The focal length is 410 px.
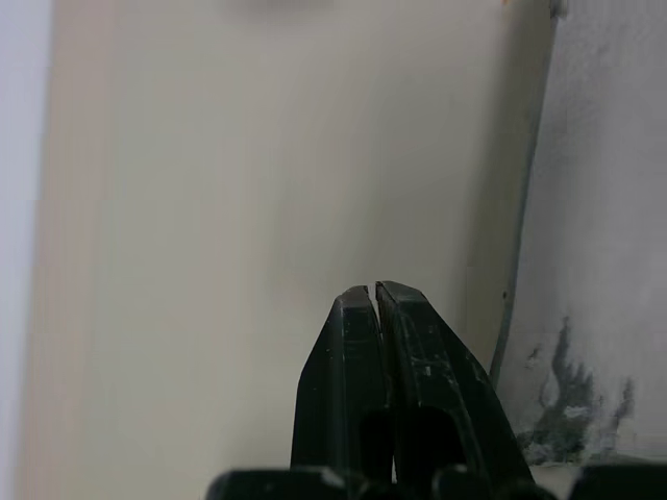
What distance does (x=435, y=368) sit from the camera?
65 millimetres

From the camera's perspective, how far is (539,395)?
89mm

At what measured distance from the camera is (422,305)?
0.260ft

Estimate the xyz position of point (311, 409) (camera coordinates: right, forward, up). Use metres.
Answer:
(-0.003, 0.062, -0.024)

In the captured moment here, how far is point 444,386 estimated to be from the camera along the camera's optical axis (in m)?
0.063

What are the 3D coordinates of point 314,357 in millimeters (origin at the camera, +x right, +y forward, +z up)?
(-3, 72, -19)

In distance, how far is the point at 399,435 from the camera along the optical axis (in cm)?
6.3

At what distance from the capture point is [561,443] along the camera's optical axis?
0.086 meters

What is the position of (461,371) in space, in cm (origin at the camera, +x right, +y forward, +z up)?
(2.0, 6.5, -1.9)

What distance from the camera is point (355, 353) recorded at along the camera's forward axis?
69mm

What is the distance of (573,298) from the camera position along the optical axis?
0.088 meters

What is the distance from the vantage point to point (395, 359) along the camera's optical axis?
7.1 cm
